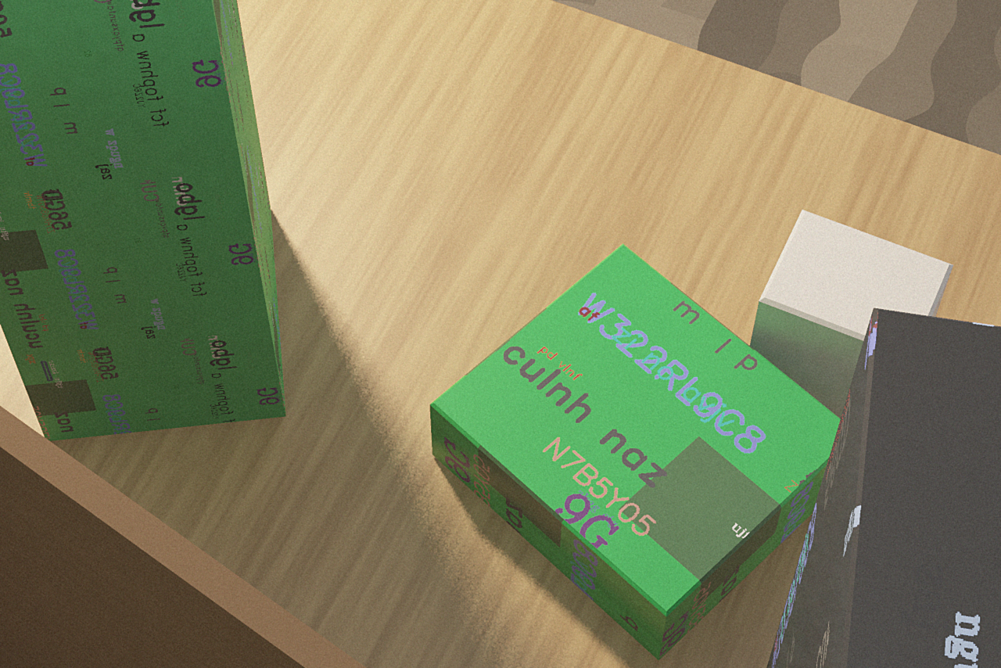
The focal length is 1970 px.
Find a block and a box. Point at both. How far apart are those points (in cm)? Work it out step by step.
Block: at (837, 301), depth ≈ 49.1 cm
Box: at (637, 447), depth ≈ 48.5 cm
Offset across the image ≈ 6.2 cm
Depth offset = 49.1 - 48.5 = 0.6 cm
Total distance = √(offset across the image² + depth offset²) = √(6.2² + 0.6²) = 6.2 cm
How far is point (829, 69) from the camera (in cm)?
168.9
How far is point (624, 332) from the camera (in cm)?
50.3
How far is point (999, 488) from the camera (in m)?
0.32
